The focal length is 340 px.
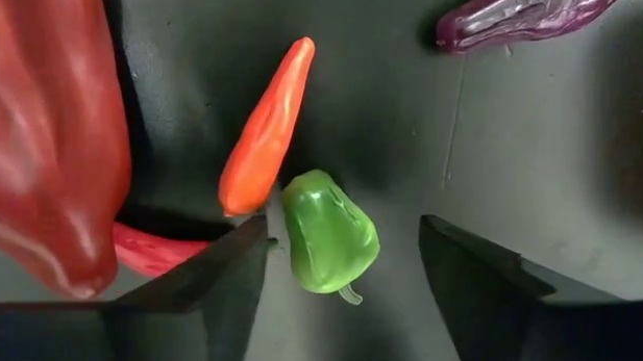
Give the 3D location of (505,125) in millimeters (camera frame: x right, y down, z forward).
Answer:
(66, -20, 120)

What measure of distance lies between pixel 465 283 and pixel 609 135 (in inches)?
3.89

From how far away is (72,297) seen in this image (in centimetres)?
8.4

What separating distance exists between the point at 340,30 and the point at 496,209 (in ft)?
0.292

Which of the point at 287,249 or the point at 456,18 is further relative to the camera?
the point at 287,249

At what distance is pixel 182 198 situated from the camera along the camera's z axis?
0.110m

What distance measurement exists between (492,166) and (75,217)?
130 mm

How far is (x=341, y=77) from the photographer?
106 mm

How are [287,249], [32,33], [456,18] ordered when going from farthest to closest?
[287,249] → [456,18] → [32,33]

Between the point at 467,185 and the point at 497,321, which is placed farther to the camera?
the point at 467,185

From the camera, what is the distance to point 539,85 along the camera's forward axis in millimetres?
118

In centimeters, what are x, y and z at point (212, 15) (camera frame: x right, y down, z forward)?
(-3.1, -4.7, 9.5)

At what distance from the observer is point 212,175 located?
0.109 m

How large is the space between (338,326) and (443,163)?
0.075m

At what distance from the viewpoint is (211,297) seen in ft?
0.199

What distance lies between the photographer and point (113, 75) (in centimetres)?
8.5

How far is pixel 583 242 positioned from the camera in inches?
5.63
